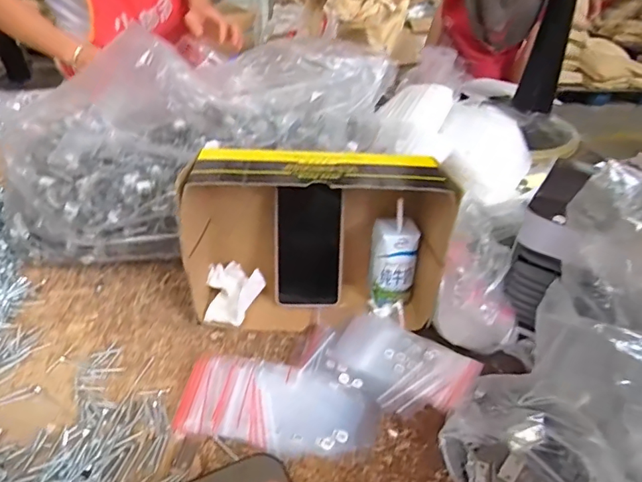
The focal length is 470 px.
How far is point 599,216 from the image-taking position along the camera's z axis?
39.5cm

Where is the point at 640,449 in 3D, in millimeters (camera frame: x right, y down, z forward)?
(269, 175, 398)

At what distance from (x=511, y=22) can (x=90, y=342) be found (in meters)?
1.008

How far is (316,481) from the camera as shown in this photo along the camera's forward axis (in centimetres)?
41.3

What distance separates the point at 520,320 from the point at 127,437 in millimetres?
431

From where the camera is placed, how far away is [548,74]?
1000mm

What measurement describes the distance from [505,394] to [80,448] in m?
0.383

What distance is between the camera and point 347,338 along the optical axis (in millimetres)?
539

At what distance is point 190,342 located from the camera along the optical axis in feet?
1.750

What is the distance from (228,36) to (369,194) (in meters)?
0.617

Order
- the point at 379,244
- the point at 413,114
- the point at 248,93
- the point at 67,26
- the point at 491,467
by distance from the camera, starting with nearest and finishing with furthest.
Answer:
the point at 491,467
the point at 379,244
the point at 248,93
the point at 413,114
the point at 67,26

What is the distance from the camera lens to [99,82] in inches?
22.30

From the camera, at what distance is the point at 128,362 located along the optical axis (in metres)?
0.507

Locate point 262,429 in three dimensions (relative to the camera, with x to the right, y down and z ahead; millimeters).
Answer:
(-54, 174, 436)

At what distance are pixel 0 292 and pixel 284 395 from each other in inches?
14.31

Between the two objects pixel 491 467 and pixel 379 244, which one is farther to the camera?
pixel 379 244

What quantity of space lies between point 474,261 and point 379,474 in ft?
0.844

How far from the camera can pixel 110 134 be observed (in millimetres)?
573

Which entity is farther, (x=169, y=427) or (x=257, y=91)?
(x=257, y=91)

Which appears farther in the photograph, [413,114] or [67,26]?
[67,26]

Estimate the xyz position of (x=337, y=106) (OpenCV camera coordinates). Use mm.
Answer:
(23, -186, 654)

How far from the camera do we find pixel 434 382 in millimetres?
493

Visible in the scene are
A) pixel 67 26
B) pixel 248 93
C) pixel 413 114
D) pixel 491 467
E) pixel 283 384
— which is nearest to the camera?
pixel 491 467
